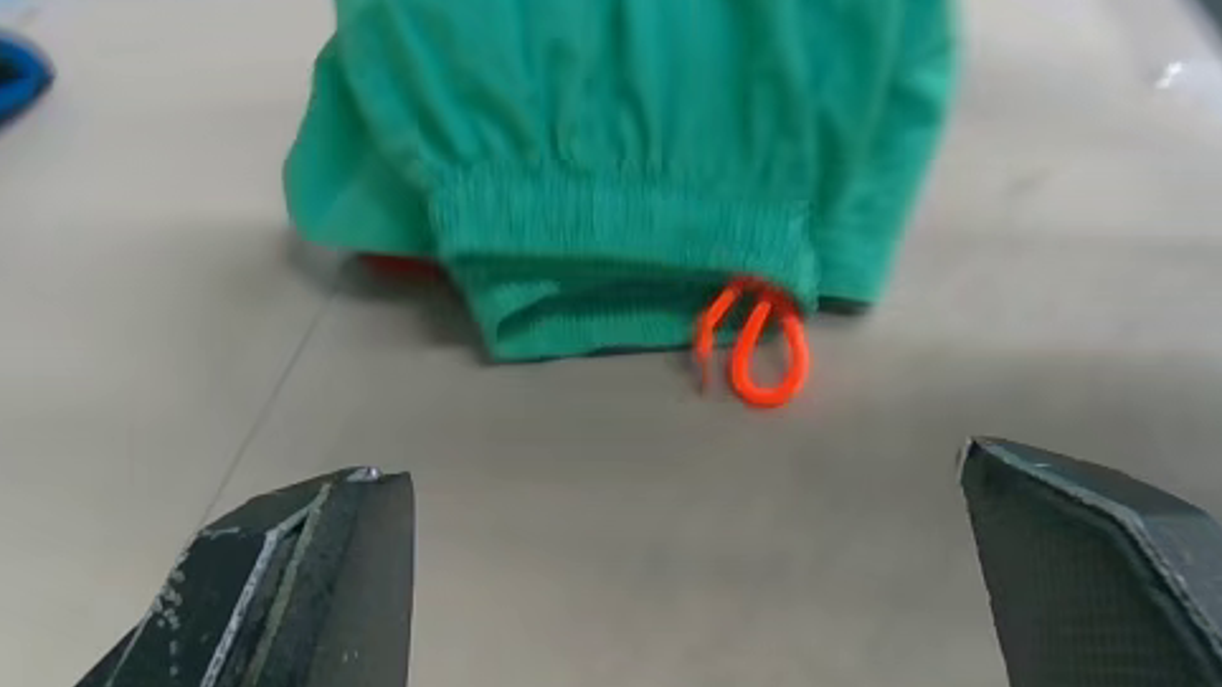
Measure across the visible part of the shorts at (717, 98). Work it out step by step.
Actual size ~ 23.1 cm
Edges: (310, 98), (949, 98)
Apparent size = 949 - 310 = 639 px
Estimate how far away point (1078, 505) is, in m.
0.08
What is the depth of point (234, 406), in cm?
37.2
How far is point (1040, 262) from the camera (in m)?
0.37
